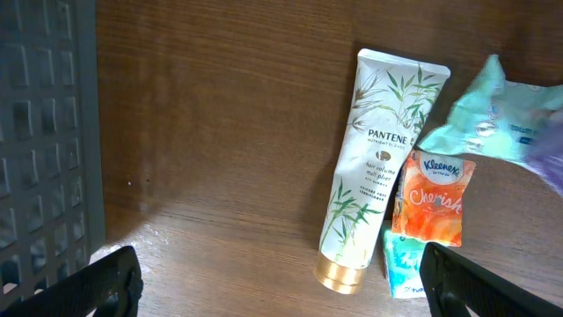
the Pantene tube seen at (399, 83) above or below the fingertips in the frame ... above
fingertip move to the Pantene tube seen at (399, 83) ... right: 97 millimeters / up: 25 millimeters / forward: 167 millimeters
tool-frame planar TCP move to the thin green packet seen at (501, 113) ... right: 164 millimeters / up: 10 millimeters
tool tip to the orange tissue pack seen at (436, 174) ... 195 millimeters
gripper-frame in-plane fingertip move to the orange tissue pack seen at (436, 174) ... right: 130 millimeters / down: 44 millimeters
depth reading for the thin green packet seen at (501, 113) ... 210 millimeters
